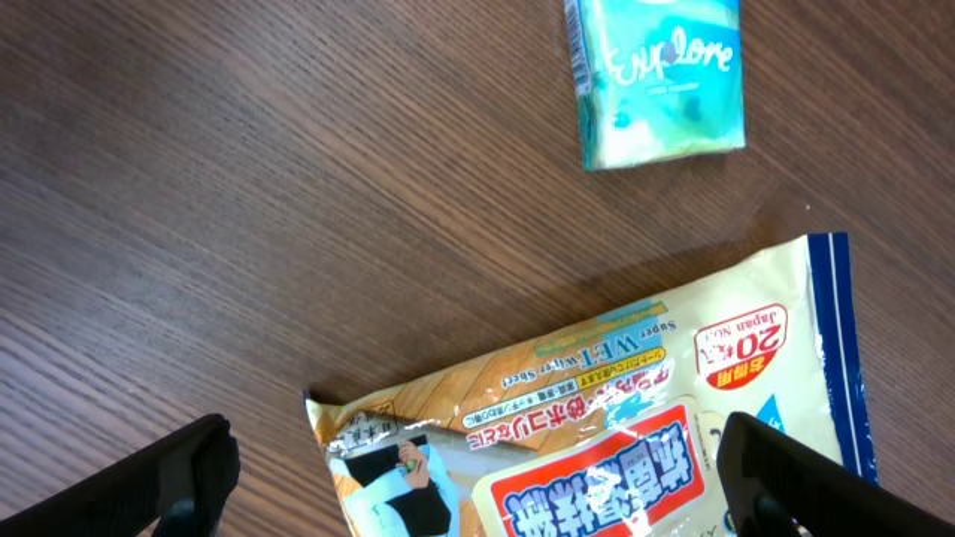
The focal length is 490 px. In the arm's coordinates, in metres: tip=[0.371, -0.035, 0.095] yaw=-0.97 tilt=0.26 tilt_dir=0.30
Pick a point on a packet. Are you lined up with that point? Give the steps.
Packet: at (654, 46)
Going straight down, the gripper lands at: (456, 298)
Offset right in the image ≈ 0.063 m
Offset up in the image ≈ 0.092 m
Image right, in the arm's axes = (cos(yaw), sin(yaw)) = (cos(-0.97), sin(-0.97)) = (0.565, -0.825)
Image up, in the arm's axes = (-sin(yaw), cos(yaw)) = (0.825, 0.565)
Move = offset right · image right + offset up · image up = 0.063 · (0.565, -0.825) + 0.092 · (0.825, 0.565) = (0.111, 0.000) m
Target = tip + move = (0.371, -0.035) + (0.111, 0.000) = (0.482, -0.035) m
Length of the move = √(0.111² + 0.000²) = 0.111 m
Lined up (within 0.02 m)? 0.111 ≥ 0.02, so no
